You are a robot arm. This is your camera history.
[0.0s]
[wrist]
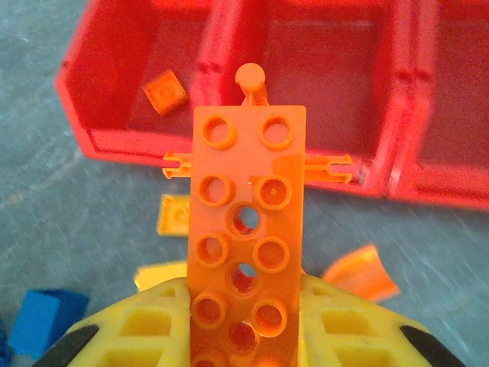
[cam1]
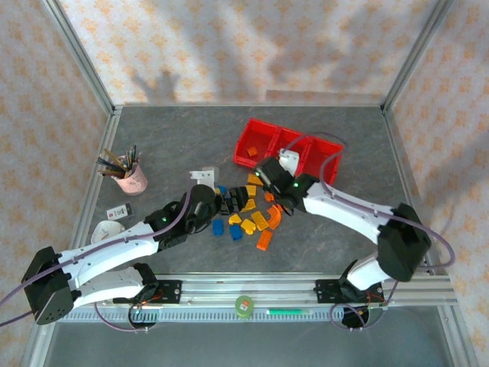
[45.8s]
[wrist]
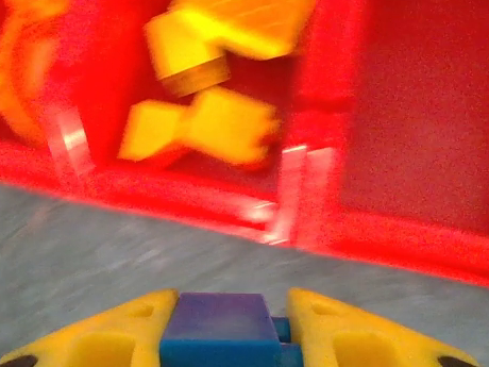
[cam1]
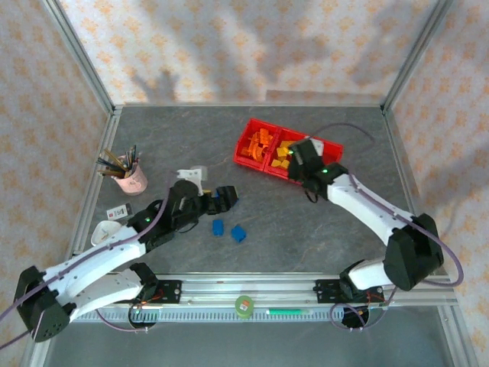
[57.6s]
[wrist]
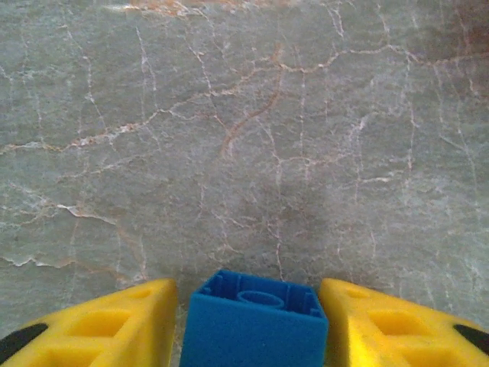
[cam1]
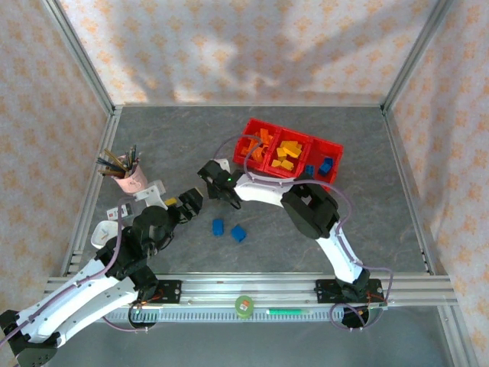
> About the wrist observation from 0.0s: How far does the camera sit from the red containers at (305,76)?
~0.265 m
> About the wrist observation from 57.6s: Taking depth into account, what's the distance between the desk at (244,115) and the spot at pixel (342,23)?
~0.048 m
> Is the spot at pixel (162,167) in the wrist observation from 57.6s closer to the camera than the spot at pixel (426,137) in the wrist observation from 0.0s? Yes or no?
Yes
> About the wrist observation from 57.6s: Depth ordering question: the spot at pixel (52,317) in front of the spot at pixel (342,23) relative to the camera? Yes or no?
Yes
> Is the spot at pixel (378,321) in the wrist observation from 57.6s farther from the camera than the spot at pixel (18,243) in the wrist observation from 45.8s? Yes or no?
No
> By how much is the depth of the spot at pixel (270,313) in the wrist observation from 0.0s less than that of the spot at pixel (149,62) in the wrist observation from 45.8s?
0.169 m
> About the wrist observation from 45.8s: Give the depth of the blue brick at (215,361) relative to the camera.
~0.068 m
